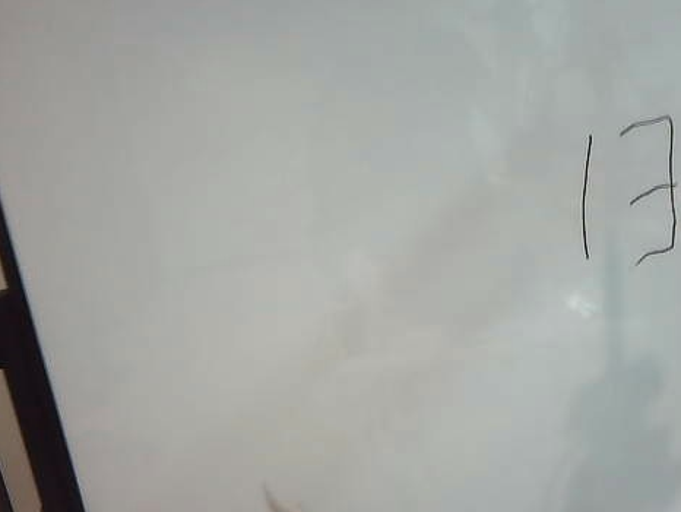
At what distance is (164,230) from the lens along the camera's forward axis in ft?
2.291

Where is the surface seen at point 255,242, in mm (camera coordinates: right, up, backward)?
(-89, 14, -700)

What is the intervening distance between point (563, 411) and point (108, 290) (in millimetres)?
515

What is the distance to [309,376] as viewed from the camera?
28.65 inches

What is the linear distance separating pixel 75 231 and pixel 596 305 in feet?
1.826

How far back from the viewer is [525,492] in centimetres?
75.5

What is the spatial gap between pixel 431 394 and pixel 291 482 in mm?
189

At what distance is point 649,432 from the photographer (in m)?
0.741

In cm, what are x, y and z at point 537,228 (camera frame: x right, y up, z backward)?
(21.0, 2.9, -69.8)

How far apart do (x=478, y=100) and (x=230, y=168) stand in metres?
0.262

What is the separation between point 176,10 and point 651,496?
0.742 m

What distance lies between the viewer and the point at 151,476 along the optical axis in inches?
29.50

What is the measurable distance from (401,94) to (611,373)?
387 mm

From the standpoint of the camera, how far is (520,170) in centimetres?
68.6

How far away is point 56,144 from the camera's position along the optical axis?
2.236ft

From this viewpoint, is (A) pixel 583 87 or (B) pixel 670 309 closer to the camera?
(A) pixel 583 87

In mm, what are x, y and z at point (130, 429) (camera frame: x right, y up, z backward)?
(-229, -190, -739)

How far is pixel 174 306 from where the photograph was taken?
0.713 m

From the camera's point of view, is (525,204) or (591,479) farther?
(591,479)

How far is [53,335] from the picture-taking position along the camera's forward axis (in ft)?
2.358

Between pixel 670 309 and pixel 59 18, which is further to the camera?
pixel 670 309
